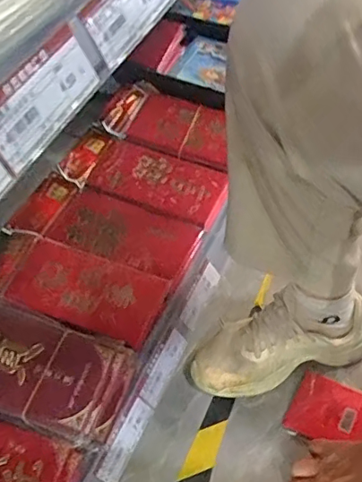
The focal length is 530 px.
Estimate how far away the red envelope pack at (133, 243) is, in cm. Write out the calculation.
Edges: (62, 209), (192, 258)
Real size ≈ 17.0 cm
Size in the image = √((192 − 62)² + (258 − 209)²) = 139 px
Distance = focal length × real size / size in the image = 530 × 17.0 / 139 = 64.8 cm
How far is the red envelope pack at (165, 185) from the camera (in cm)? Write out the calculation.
Edges: (99, 158), (225, 204)
Real size ≈ 17.8 cm
Size in the image = √((225 − 99)² + (204 − 158)²) = 134 px
Distance = focal length × real size / size in the image = 530 × 17.8 / 134 = 70.4 cm
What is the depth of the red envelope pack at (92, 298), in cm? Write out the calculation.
Edges: (0, 258), (158, 317)
Real size ≈ 19.1 cm
Size in the image = √((158 − 0)² + (317 − 258)²) = 169 px
Distance = focal length × real size / size in the image = 530 × 19.1 / 169 = 59.9 cm
